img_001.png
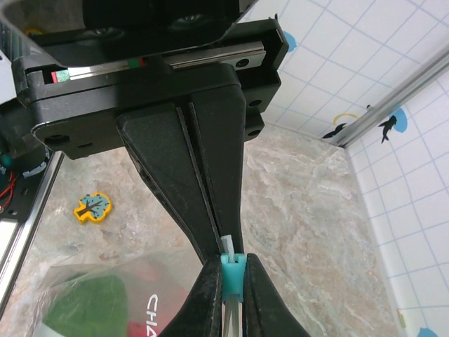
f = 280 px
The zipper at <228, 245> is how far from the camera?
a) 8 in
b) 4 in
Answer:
b
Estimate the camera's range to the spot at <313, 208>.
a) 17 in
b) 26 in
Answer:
b
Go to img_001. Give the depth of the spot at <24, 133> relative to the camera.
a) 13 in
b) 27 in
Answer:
a
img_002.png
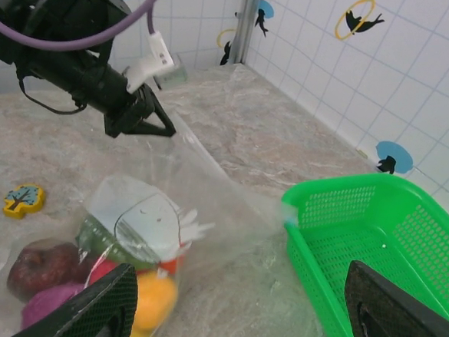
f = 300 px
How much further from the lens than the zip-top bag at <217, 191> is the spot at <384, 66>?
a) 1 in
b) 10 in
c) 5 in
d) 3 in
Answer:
b
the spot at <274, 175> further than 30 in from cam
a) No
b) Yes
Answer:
a
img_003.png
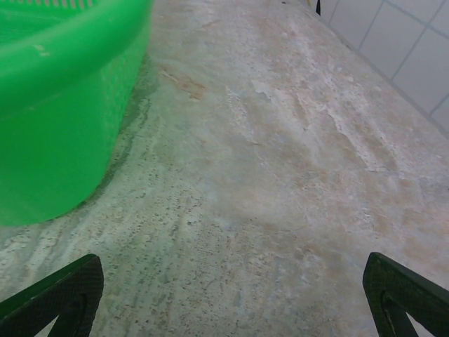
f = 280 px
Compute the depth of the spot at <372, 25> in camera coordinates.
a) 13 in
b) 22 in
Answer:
a
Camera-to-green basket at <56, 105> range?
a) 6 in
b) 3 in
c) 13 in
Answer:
b
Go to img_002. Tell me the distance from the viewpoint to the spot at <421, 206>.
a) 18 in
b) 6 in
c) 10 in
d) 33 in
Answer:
a
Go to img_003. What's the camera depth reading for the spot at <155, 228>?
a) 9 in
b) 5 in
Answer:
b
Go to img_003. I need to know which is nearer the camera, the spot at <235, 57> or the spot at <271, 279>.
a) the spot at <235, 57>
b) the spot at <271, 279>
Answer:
b
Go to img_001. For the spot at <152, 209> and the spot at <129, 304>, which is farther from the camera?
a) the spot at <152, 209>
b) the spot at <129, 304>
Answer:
a
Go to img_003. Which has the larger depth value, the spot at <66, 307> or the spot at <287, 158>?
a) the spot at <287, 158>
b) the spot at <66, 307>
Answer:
a
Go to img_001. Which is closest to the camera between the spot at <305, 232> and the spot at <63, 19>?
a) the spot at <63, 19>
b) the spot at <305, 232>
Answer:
a
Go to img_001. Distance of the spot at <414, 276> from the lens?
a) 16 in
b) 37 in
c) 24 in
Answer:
c
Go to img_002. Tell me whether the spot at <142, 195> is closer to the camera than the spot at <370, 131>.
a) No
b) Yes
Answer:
b
